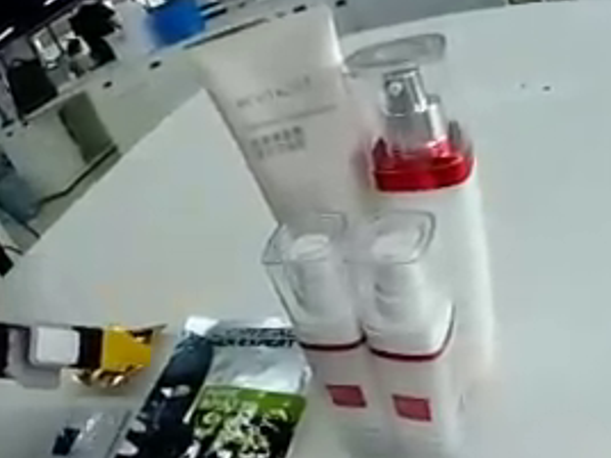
(1) The surface at (304, 58) or the surface at (156, 105), which one's closer?
Solution: Depth-wise, of the surface at (156, 105) and the surface at (304, 58), the nearer is the surface at (304, 58).
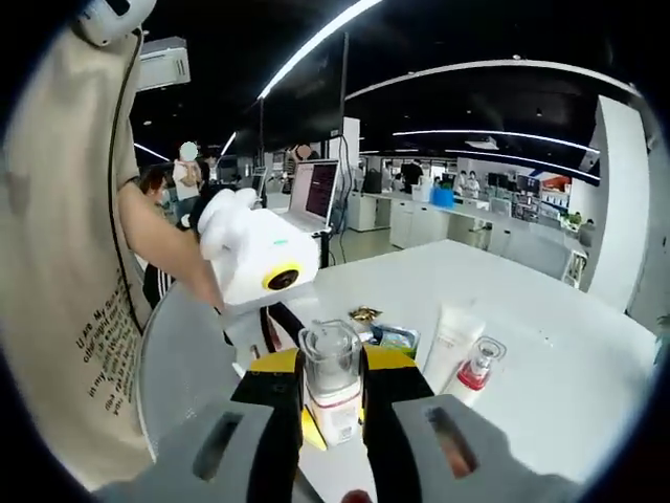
(2) The surface at (496, 122) or the surface at (277, 243), which one's closer?
Solution: Depth-wise, of the surface at (277, 243) and the surface at (496, 122), the nearer is the surface at (277, 243).
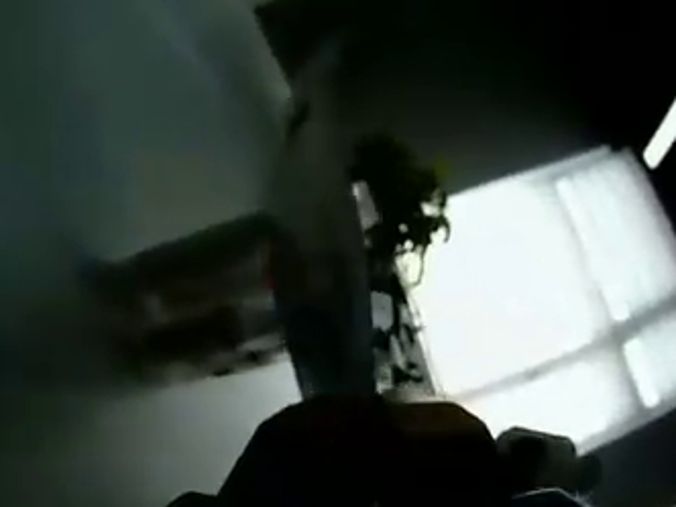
(3) The surface at (424, 229) or the surface at (161, 298), which one's closer?
Solution: Depth-wise, of the surface at (161, 298) and the surface at (424, 229), the nearer is the surface at (161, 298).
